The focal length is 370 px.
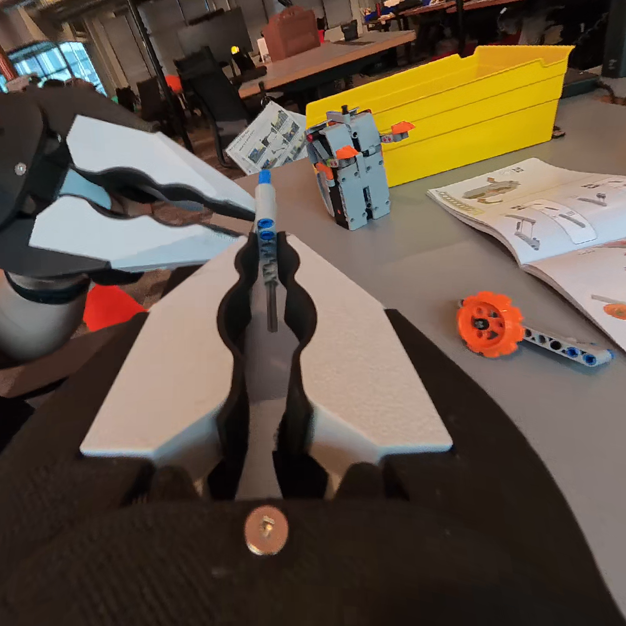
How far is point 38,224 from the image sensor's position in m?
0.151

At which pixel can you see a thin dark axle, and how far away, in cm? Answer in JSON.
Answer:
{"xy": [271, 310], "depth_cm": 17.2}

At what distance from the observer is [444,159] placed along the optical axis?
1.552ft

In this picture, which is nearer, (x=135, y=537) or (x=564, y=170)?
(x=135, y=537)

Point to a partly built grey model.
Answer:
(356,166)

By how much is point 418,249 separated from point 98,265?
29.0cm

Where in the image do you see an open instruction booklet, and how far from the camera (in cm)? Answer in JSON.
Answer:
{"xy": [580, 219], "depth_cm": 31.2}

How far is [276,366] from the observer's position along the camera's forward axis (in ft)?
0.948

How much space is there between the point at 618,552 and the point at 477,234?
253 mm

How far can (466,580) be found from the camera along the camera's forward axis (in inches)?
2.06

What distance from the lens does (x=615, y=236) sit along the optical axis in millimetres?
305

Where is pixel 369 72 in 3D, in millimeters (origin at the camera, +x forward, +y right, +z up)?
(1591, 246, 1086)

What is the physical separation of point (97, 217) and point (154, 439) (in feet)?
0.411

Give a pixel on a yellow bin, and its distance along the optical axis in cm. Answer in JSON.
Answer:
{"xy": [455, 108], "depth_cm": 42.7}

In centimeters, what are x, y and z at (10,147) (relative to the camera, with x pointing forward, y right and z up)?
(15.0, -14.0, 7.6)

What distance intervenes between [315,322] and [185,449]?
0.041 m

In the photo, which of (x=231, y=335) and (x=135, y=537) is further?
(x=231, y=335)

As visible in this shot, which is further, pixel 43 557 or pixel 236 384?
pixel 236 384

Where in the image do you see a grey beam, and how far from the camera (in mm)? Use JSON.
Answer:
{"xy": [265, 204], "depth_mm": 131}

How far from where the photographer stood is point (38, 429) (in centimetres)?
6.5

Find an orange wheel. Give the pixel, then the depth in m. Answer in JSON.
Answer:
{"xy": [489, 324], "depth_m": 0.245}

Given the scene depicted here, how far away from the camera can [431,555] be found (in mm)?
54

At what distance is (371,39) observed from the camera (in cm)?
167.9
